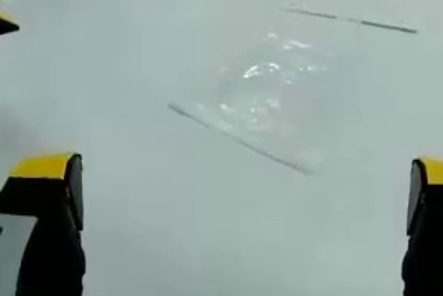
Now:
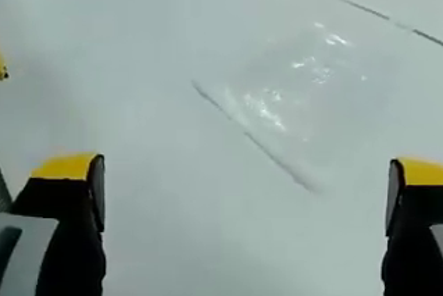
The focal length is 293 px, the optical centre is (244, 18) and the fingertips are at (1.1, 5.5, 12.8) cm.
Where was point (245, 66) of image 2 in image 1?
[212, 81]
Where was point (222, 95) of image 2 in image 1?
[197, 109]
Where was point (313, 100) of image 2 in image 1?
[285, 99]
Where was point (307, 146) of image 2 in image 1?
[290, 137]
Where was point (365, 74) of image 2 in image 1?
[328, 68]
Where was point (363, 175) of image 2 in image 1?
[351, 153]
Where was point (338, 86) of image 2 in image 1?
[305, 84]
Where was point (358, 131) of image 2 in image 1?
[335, 116]
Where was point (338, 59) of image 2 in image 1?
[298, 60]
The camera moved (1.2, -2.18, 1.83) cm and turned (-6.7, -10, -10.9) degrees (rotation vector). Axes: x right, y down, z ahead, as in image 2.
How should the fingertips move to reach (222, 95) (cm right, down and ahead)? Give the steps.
Match in image 1: (197, 109)
Lens distortion: too large to triangulate
Estimated depth ≈ 28.8 cm
Right of the camera = (x − centre x) × depth / focal length = (222 − 244) × 28.8 / 293 = -2.2 cm
Down from the camera = (y − centre y) × depth / focal length = (95 − 18) × 28.8 / 293 = 7.6 cm
From the fingertips = (right, down, depth) − fingertips = (-2.2, 7.6, 28.8) − (1.1, 5.5, 12.8) = (-3.3, 2.1, 16.0) cm
If I closed now, would that point be between the fingertips? no
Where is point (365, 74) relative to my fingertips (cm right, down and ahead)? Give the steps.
Match in image 1: (328, 68)
Lens distortion: too large to triangulate
Estimated depth ≈ 34.3 cm
Right of the camera ≈ 15.4 cm
Down from the camera ≈ 7.1 cm
From the fingertips = (right, down, depth) − fingertips = (15.4, 7.1, 34.3) − (1.1, 5.5, 12.8) = (14.3, 1.6, 21.5) cm
If I closed now, would that point be between the fingertips? no
